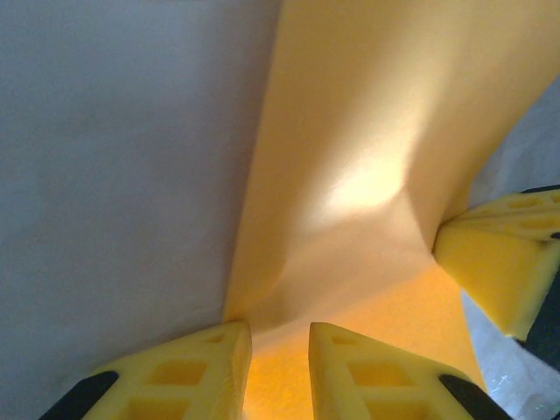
What's the depth of pixel (104, 356) in this frame? Report lengths in cm.
=> 7.4 cm.
Would pixel (292, 17) be more than 10 cm from the camera in this shot?
=> No.
Pixel (292, 17) to pixel (191, 57), how far? Report lengths in cm.
=> 2.3 cm.
Distance from pixel (104, 356) to pixel (312, 143)? Report lengths in cm.
=> 6.7 cm.
Give an estimate of the distance between pixel (271, 236) and pixel (408, 31). Report lengths in cm.
=> 6.1 cm.
Say the depth of pixel (271, 236). Report lengths in cm.
=> 8.6 cm.
At what distance from the camera does pixel (191, 57) appear? Report lengths in cm.
=> 6.2 cm.
Checking: how far is pixel (226, 311) from my camera right now? Report lengths in cm.
=> 8.7 cm.
